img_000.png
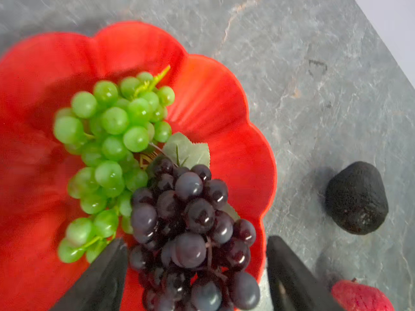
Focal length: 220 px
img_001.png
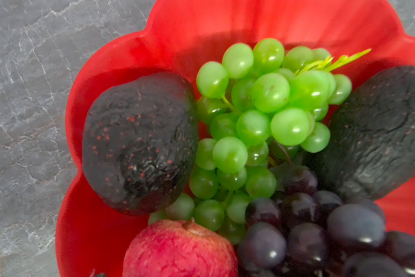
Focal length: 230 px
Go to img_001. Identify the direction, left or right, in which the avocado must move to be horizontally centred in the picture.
right

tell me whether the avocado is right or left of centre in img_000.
right

